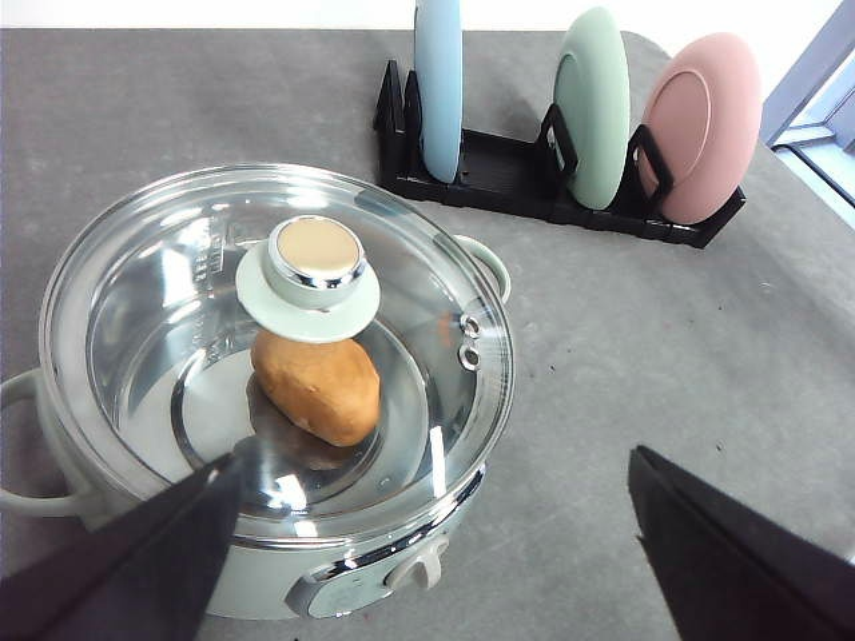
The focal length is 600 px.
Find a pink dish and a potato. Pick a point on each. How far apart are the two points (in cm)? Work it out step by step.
Pink dish: at (704, 106), depth ≈ 61.0 cm
Potato: at (325, 386), depth ≈ 35.4 cm
Offset in the image plane ≈ 41.6 cm
Depth offset = 61.0 - 35.4 = 25.6 cm
Straight-line distance = √(offset in the image plane² + depth offset²) = √(41.6² + 25.6²) = 48.8 cm
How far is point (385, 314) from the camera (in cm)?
44.8
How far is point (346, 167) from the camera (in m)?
0.641
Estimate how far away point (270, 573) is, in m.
0.276
